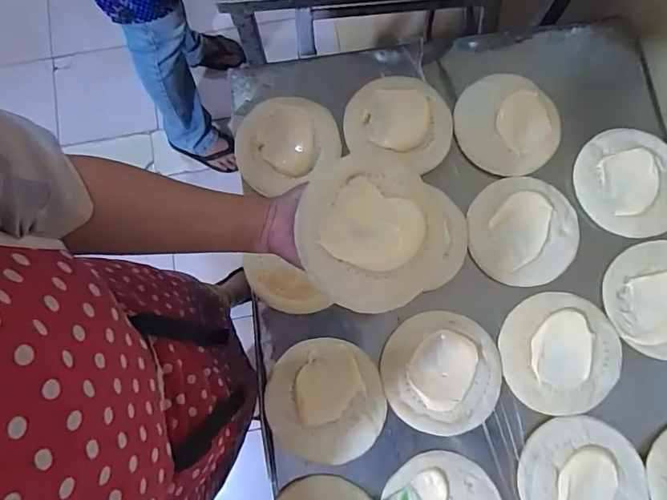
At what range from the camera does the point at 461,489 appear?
1.897 ft

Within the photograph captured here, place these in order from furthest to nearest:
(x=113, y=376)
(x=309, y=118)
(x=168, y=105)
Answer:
(x=168, y=105) > (x=309, y=118) > (x=113, y=376)

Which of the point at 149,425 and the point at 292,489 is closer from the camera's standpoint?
the point at 149,425

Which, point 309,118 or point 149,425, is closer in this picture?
point 149,425

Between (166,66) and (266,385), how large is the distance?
2.711ft

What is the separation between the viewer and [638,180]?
0.637 metres

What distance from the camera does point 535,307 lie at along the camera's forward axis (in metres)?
0.617

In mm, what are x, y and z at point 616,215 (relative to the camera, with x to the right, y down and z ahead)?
(380, -46, 635)

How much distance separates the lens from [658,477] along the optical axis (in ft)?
1.900

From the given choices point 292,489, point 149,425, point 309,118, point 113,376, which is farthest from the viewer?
point 309,118

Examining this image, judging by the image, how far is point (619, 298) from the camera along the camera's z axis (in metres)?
0.619

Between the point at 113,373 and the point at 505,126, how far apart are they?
0.576m

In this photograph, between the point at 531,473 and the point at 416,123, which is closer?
the point at 531,473

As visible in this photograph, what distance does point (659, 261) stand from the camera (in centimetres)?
62.3

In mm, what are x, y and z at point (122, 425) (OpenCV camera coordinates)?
(-126, 104, 281)

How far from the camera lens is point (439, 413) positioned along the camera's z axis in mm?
585

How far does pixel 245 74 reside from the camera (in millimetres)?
686

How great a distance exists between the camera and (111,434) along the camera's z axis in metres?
0.267

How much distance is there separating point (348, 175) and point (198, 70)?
48.15 inches

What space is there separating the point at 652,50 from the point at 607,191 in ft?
0.904

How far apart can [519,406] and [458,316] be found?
136mm

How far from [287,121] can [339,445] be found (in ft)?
1.403

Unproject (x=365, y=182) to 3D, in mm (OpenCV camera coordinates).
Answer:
(30, -62, 434)
